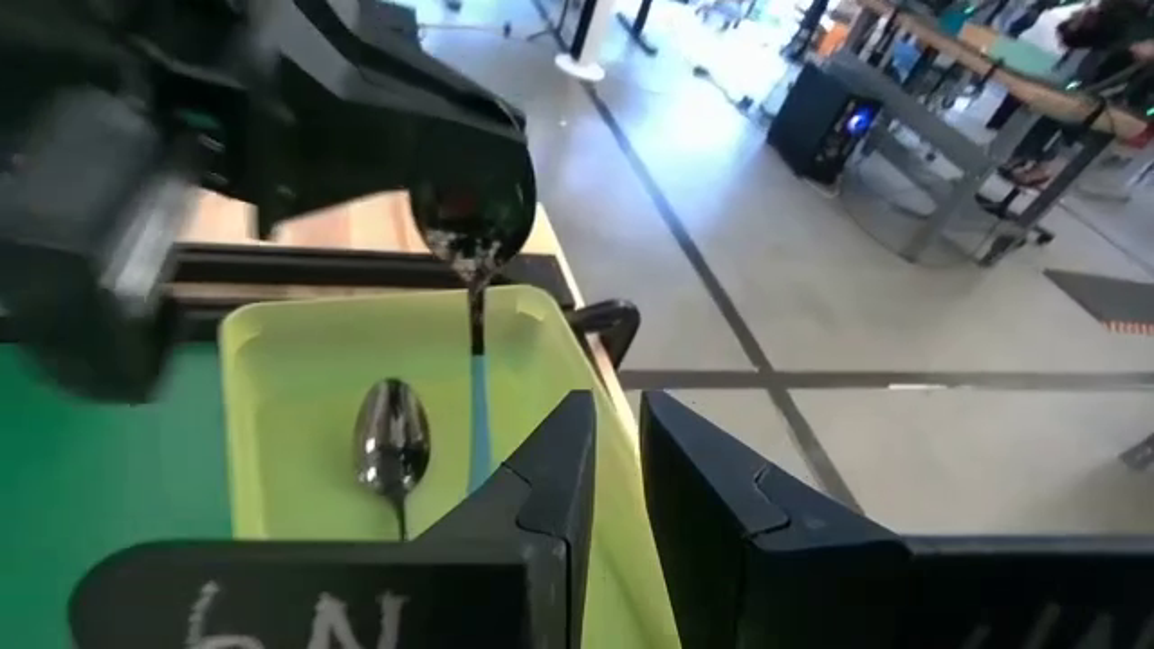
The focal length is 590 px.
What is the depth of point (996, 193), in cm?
308.7
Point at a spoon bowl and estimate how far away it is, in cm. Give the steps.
Location: (390, 438)
Endpoints: (392, 379), (392, 503)
Span in pixels = 503 - 379 = 124 px
Real span ≈ 7.0 cm
Distance = focal length × real span / span in pixels = 590 × 7.0 / 124 = 33.3 cm
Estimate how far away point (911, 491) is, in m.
1.65
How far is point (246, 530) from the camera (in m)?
0.25
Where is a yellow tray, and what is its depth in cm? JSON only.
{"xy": [287, 390], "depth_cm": 34.8}
